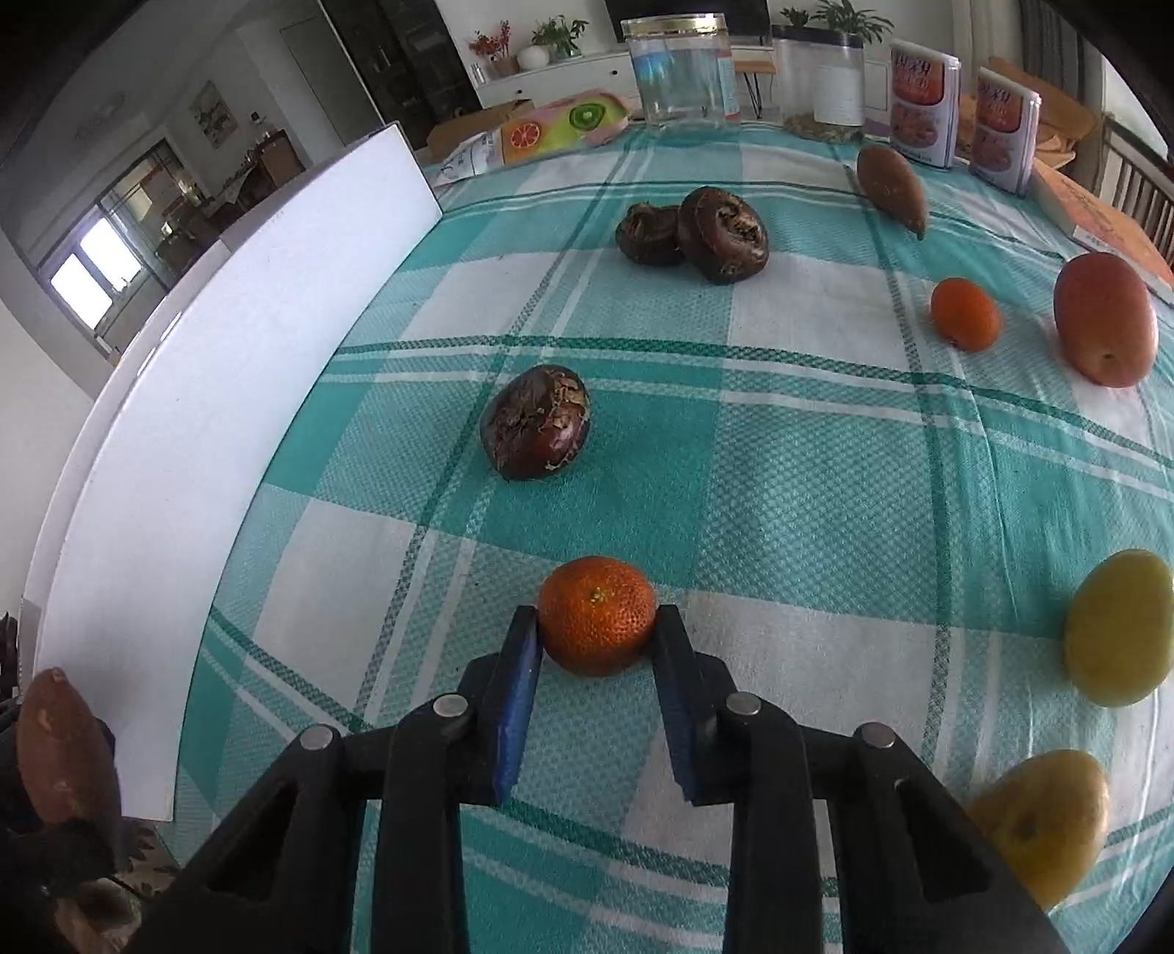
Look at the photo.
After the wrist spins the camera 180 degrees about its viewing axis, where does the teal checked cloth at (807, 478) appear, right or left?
Left.

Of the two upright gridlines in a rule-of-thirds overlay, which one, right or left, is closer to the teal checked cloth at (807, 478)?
Right.

